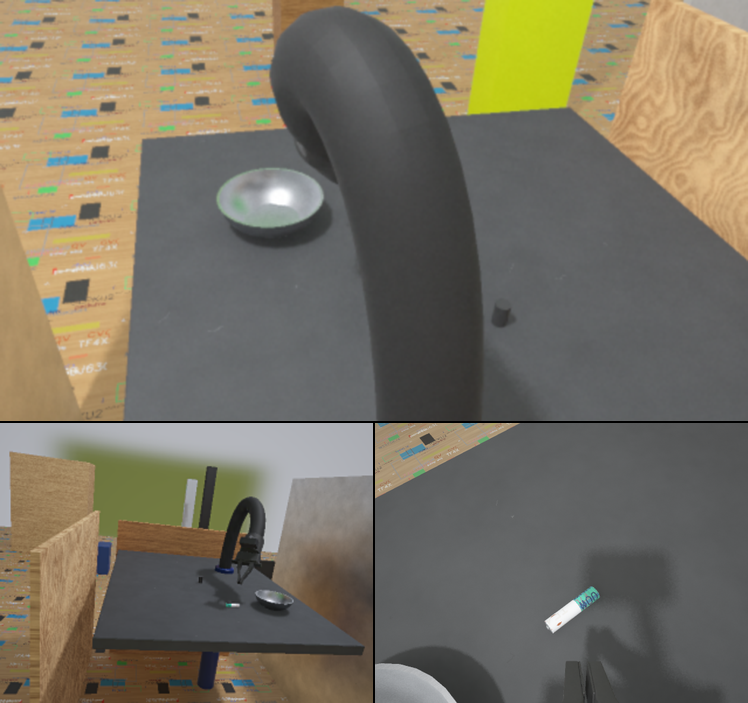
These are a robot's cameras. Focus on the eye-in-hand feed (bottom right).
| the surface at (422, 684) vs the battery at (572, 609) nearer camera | the surface at (422, 684) |
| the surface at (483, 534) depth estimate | 23.8 cm |
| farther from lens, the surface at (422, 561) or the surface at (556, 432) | the surface at (556, 432) |
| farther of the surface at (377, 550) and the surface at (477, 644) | the surface at (377, 550) |
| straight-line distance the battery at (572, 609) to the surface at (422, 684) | 10.4 cm |
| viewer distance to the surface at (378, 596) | 21.3 cm |
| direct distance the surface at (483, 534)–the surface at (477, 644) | 9.8 cm |
